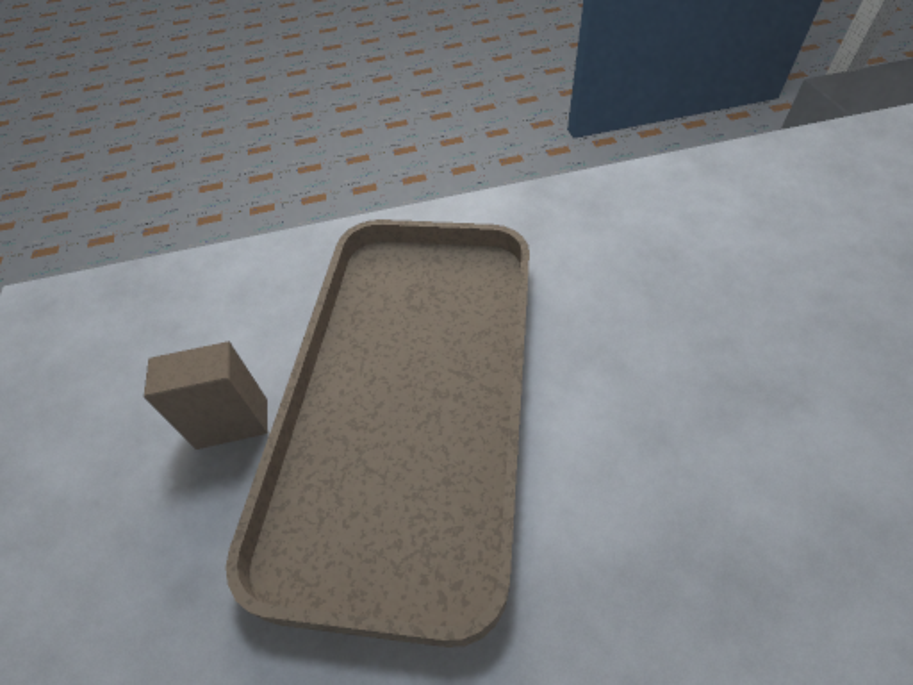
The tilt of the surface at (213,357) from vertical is 90 deg.
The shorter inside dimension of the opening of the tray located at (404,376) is 12.1 centimetres.
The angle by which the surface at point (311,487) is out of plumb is 90 deg.
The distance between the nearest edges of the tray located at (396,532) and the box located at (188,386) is 1.1 centimetres.
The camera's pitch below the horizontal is 54 deg.
